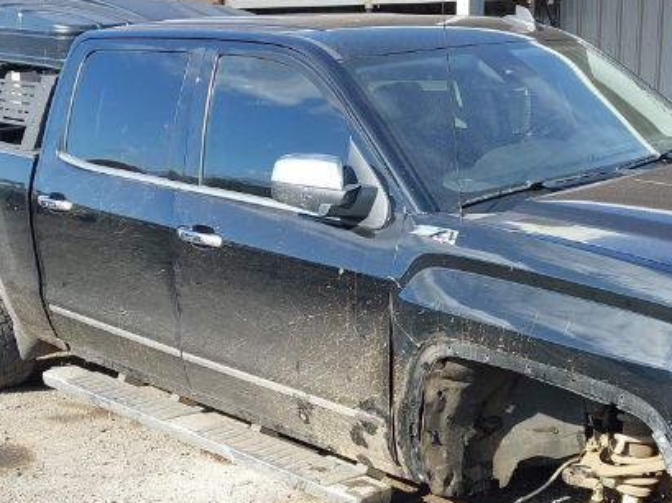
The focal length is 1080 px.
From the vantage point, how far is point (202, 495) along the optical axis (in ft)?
15.5

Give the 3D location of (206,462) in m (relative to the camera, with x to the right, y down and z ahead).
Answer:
(-0.60, 0.99, 5.14)

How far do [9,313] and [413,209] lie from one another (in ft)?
9.98

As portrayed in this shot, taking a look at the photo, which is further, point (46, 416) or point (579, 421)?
point (46, 416)

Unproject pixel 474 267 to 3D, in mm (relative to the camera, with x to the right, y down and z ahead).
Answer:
(432, 49, 3369)

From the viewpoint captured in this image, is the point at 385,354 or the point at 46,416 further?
the point at 46,416

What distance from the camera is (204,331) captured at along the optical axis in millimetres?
4454

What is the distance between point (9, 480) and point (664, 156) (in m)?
3.22

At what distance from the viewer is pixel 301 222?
3971 mm

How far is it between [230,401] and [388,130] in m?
1.41

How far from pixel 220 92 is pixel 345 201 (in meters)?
1.01

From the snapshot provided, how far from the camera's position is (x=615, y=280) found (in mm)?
2992

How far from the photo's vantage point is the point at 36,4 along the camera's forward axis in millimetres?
6403

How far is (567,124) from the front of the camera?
13.6ft

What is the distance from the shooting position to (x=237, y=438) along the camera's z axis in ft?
15.1

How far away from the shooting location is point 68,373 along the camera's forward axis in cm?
565

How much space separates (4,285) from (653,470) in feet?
11.9

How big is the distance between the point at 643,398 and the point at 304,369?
1.48 metres

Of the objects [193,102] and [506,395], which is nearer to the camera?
[506,395]

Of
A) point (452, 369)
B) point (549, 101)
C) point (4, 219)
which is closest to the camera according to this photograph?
point (452, 369)

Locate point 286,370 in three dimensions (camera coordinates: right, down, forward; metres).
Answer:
(-0.18, 0.45, 4.11)

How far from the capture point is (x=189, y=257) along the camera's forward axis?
443cm

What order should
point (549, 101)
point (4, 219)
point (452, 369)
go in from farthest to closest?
point (4, 219) → point (549, 101) → point (452, 369)
